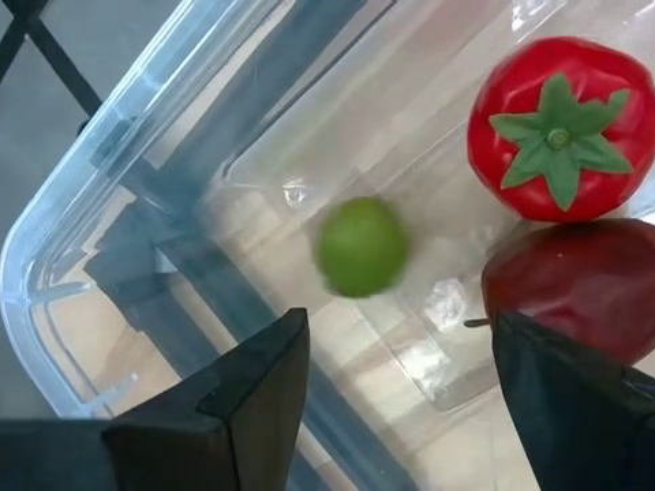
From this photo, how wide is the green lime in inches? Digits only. 1.9
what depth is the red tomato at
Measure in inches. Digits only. 5.9
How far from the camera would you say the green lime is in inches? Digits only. 8.3
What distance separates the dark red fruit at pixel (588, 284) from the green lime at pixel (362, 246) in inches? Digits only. 3.8
